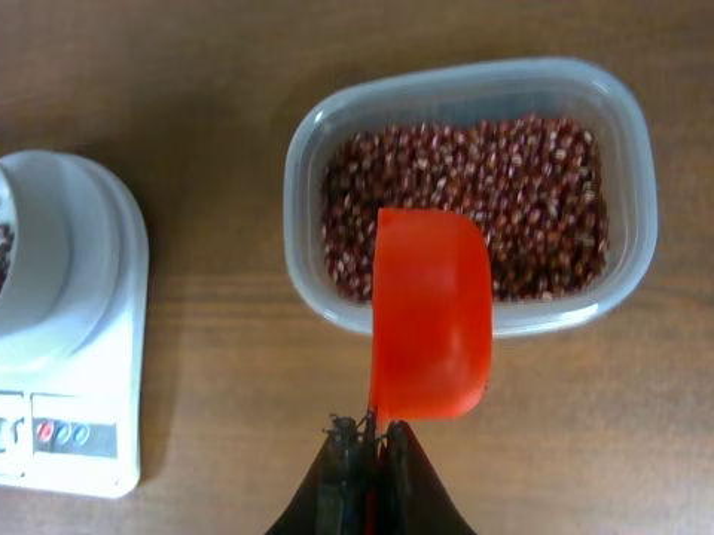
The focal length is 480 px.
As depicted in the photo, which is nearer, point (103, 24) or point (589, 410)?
point (589, 410)

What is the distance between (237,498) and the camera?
11.84 inches

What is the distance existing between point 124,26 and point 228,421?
308 millimetres

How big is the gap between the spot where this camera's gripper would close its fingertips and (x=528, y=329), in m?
0.127

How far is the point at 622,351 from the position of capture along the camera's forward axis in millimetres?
251

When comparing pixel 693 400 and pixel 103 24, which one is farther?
pixel 103 24

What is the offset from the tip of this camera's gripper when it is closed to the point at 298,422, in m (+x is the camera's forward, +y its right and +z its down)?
(0.201, -0.040, 0.060)

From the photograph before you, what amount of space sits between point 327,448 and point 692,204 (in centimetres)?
26.1

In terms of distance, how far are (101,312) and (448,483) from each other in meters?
0.234

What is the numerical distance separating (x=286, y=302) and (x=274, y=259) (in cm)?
2.9

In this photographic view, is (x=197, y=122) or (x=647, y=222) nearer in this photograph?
(x=647, y=222)

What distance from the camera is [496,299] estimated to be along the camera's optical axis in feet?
0.767

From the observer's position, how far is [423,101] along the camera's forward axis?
0.761ft

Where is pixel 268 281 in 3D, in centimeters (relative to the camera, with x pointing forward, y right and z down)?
(31.4, -5.6, 0.9)

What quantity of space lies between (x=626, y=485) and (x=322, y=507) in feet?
0.810

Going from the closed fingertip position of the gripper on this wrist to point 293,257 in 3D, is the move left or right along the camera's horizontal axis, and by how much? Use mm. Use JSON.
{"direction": "left", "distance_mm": 34}

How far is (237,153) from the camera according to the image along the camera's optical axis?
0.334 meters

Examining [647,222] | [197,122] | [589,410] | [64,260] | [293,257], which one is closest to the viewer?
[647,222]

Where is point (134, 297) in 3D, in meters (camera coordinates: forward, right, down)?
(0.316, -0.142, 0.019)

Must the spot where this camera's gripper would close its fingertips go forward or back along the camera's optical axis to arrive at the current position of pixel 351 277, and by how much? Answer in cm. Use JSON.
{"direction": "forward", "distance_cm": 14.6}

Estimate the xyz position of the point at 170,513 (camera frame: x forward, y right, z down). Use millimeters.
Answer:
(312, -119, 157)

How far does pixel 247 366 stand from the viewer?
0.310 meters

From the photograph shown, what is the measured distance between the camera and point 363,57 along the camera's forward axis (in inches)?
12.49

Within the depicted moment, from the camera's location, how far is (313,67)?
1.072ft

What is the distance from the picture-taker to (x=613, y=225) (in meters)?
0.212

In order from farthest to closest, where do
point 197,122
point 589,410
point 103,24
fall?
point 103,24
point 197,122
point 589,410

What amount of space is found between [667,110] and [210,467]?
34.5cm
